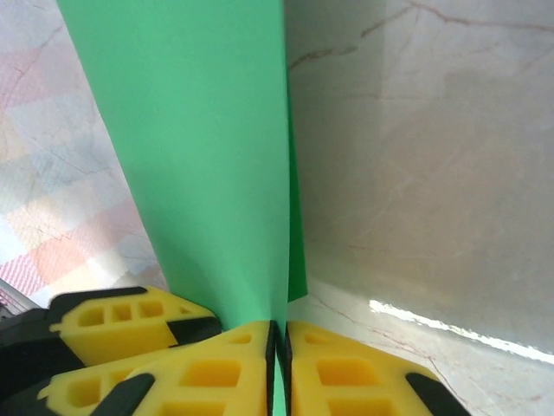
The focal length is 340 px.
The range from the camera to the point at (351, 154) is 3.1 inches.
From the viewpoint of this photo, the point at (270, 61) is 2.8 inches away.
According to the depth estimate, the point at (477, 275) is 2.9 inches from the camera.
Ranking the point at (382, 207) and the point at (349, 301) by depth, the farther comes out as the point at (349, 301).
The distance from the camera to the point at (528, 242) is 2.6 inches.
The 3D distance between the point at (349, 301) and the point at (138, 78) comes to 3.6 inches.
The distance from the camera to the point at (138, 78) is 3.9 inches.
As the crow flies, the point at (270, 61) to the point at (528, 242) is 2.5 inches.
